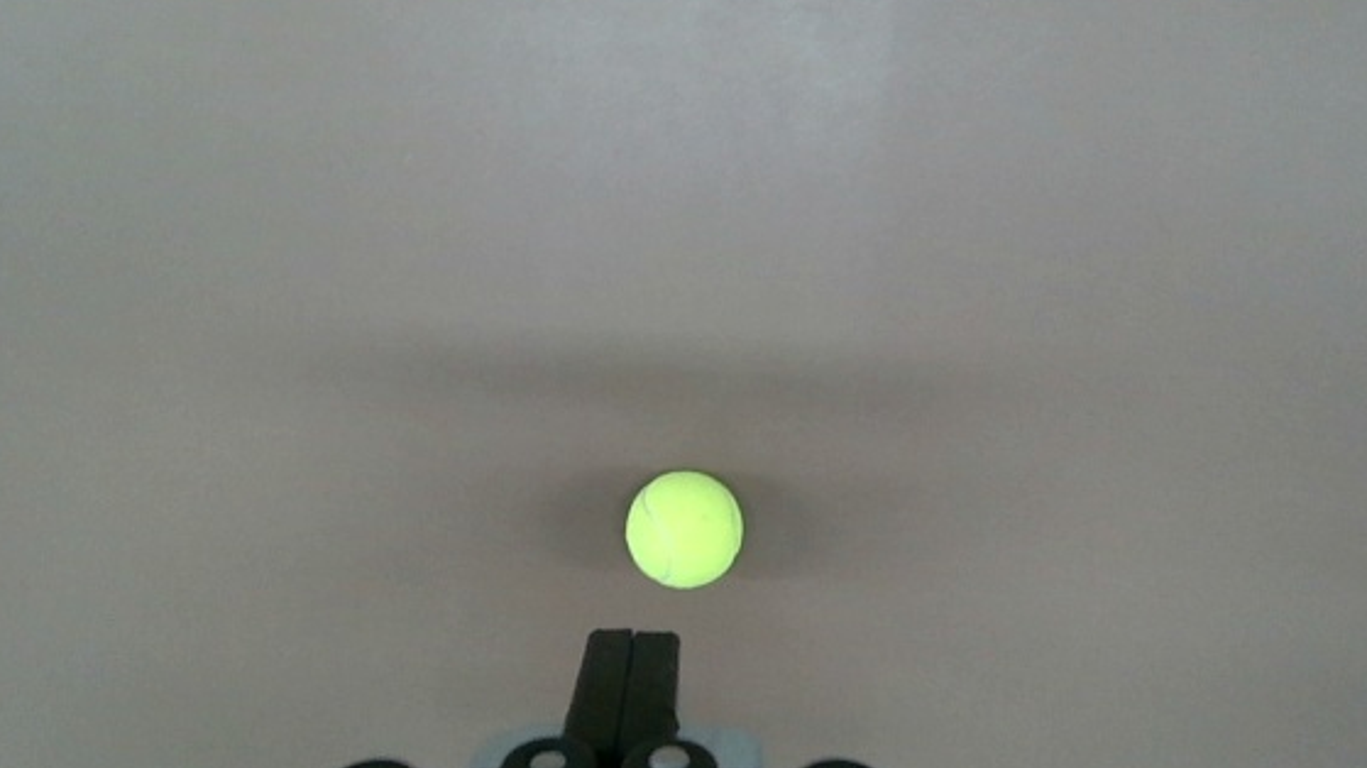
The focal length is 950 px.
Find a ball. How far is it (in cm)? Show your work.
Position in the image: (685, 517)
Endpoints: (627, 530), (742, 530)
Apparent span = 742 - 627 = 115 px
Actual span ≈ 6.2 cm
Depth = focal length · actual span / apparent span = 950 · 6.2 / 115 = 51.2 cm
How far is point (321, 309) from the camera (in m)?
0.528
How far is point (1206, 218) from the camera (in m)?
0.516
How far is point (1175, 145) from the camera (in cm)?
50.9
